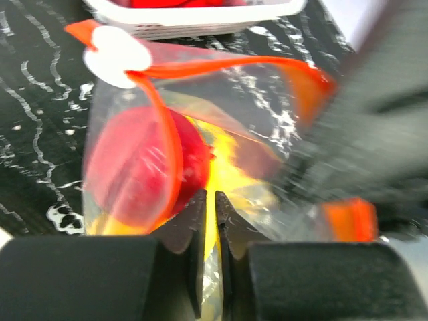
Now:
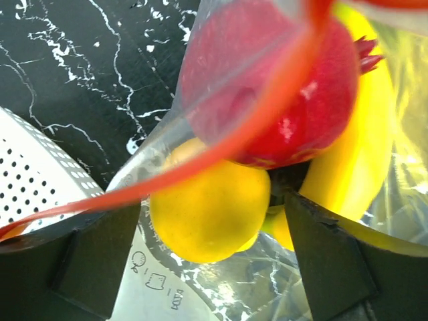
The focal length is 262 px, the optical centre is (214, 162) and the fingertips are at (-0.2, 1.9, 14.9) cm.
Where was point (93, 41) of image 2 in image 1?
[14, 125]
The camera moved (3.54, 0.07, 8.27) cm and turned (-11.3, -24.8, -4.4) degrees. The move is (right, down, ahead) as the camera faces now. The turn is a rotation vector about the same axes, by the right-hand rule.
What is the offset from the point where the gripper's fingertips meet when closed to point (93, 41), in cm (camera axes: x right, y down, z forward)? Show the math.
Same point in image 1: (14, 125)
Lens distortion: small
With the camera's turn undone = (14, 125) rotated by (11.3, 24.8, 4.4) degrees = (155, 73)
Shift in x = 155 - 93 = 62 px
Pixels from centre = 155 - 214 = -59 px
Depth = (focal length · move right - pixels from centre · move ahead) / shift = (262 · 3.54 - (-59) · 8.27) / 62 = (927.48 - (-487.93)) / 62 = 1415.41 / 62 = 22.8 cm
Right of the camera ≈ -10.7 cm
Down from the camera ≈ -10.8 cm
Offset = (right, down, depth) - fingertips = (-10.7, -10.8, 22.8) - (-0.2, 1.9, 14.9) = (-10.5, -12.7, 7.9) cm
Between the fingers? no
